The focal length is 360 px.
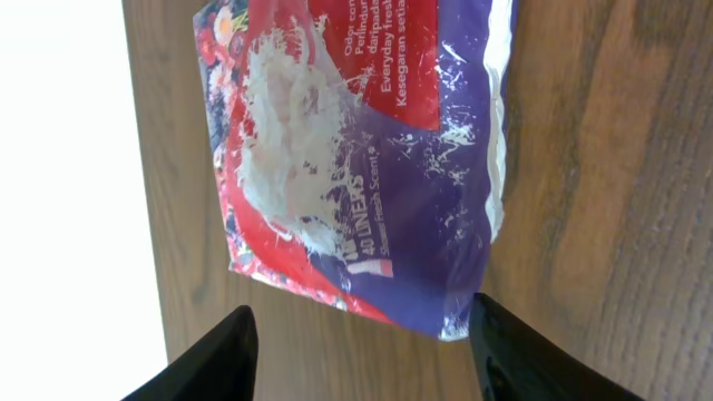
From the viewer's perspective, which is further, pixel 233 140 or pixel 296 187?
pixel 233 140

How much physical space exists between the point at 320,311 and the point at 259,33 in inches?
6.56

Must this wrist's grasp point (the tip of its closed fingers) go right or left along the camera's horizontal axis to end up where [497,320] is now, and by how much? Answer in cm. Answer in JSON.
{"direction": "right", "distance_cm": 3.1}

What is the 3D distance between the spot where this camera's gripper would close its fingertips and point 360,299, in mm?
42

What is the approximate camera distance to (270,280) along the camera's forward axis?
0.549 feet

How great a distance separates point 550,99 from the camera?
13.1 centimetres

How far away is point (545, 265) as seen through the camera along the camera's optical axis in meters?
0.14

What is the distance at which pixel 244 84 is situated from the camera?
14.2 cm

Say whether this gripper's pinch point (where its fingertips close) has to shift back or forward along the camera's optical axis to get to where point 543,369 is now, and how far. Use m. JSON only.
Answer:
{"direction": "back", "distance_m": 0.036}

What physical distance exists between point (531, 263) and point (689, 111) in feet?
0.24

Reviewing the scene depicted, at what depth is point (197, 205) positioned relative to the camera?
0.29 m

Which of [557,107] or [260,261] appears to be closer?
[557,107]

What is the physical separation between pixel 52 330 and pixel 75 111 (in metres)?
0.18

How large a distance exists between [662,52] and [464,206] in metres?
0.08

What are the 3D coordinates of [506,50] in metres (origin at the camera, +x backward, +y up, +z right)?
(-0.113, 0.047, 0.048)

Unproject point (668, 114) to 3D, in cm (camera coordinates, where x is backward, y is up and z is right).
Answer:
(-11.3, 2.7, 10.0)

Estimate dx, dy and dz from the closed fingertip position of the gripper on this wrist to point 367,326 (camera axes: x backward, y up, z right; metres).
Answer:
(-0.117, -0.040, 0.008)

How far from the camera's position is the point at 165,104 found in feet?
0.94

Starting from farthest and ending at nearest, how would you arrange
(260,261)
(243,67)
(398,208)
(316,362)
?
(316,362) → (260,261) → (243,67) → (398,208)

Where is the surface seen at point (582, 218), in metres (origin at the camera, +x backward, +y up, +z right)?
(-0.134, -0.007, 0.085)

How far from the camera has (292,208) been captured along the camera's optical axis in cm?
13.3

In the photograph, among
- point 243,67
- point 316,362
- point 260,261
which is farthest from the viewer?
point 316,362

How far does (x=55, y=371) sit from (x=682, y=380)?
0.42m

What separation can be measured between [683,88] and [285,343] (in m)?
0.26

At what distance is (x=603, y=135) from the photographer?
125 mm

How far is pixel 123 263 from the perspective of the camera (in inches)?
12.96

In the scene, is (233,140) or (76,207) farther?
(76,207)
